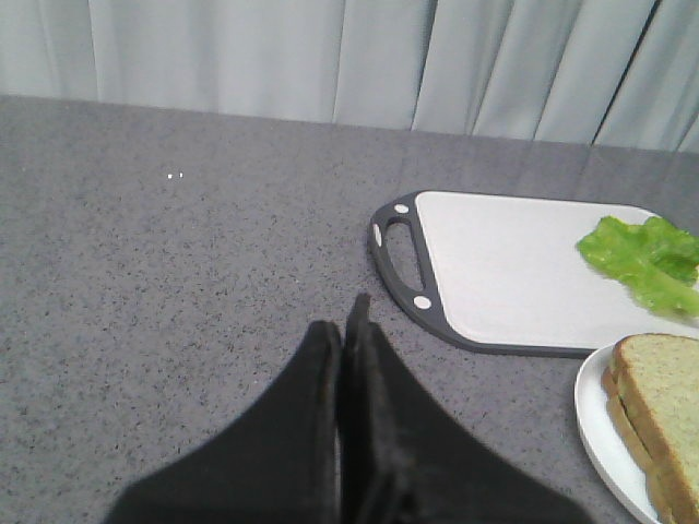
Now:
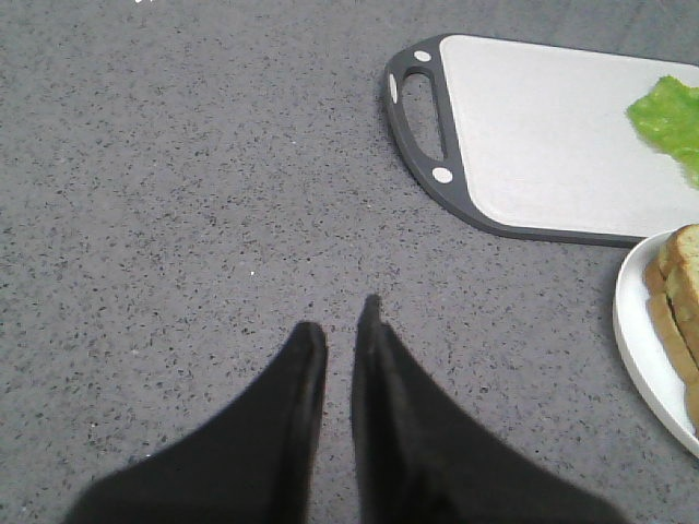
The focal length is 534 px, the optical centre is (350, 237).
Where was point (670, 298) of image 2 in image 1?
[621, 398]
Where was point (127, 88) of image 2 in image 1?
[161, 245]
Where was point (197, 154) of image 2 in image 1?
[217, 294]
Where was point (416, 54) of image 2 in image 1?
[396, 207]
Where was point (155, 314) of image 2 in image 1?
[182, 427]
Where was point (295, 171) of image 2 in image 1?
[299, 304]
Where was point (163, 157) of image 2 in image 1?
[190, 297]
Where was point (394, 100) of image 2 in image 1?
[379, 244]
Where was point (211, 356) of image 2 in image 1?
hidden
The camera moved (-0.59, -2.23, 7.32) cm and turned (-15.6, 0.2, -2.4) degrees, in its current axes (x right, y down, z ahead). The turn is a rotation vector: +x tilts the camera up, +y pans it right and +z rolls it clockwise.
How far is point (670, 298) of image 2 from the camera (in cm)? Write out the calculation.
In image 1: (621, 398)
Lens distortion: small
Without the rotation = (621, 398) rotated by (15.6, -0.2, 2.4) degrees = (603, 258)
Shift in x = 603 - 670 = -67 px
Pixels from centre = 603 - 350 = 253 px
Depth = (focal length * move right - pixels from centre * move ahead) / shift = (534 * (-0.59) - 253 * 7.32) / (-67) = (-315.06 - 1851.96) / (-67) = -2167.02 / (-67) = 32.3 cm
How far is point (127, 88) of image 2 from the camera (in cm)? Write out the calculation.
In image 1: (161, 245)
Lens distortion: small
Without the rotation = (161, 245) rotated by (15.6, -0.2, 2.4) degrees = (155, 88)
Shift in x = 155 - 127 = 28 px
Pixels from centre = 155 - 350 = -195 px
Depth = (focal length * move right - pixels from centre * move ahead) / shift = (534 * (-0.59) - (-195) * 7.32) / 28 = (-315.06 - (-1427.4)) / 28 = 1112.34 / 28 = 39.7 cm
